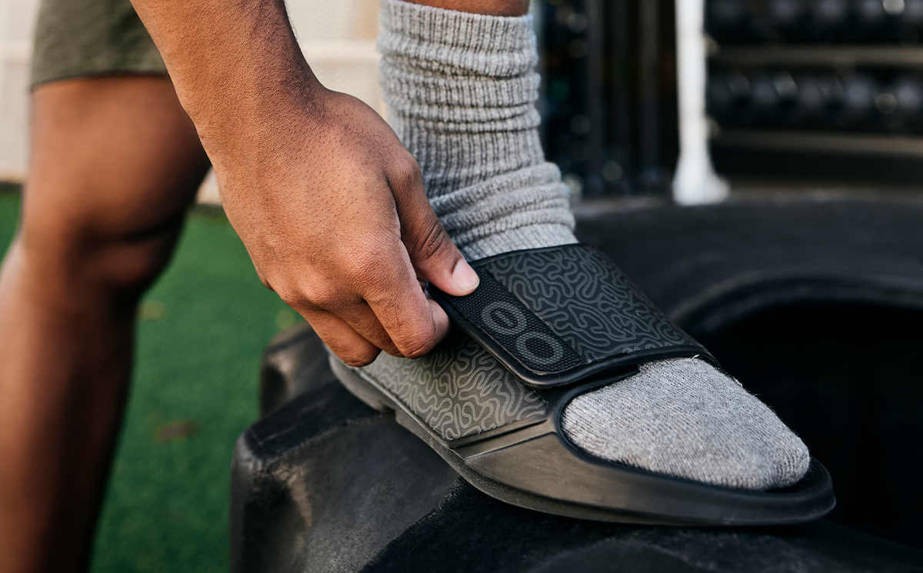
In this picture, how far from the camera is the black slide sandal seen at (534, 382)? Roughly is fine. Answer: 42 centimetres
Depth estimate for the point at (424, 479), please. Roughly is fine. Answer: 47 centimetres
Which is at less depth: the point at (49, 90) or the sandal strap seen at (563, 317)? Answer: The sandal strap seen at (563, 317)
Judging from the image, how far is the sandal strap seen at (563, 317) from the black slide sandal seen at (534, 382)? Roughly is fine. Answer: 4 centimetres
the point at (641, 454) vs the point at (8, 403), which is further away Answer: The point at (8, 403)
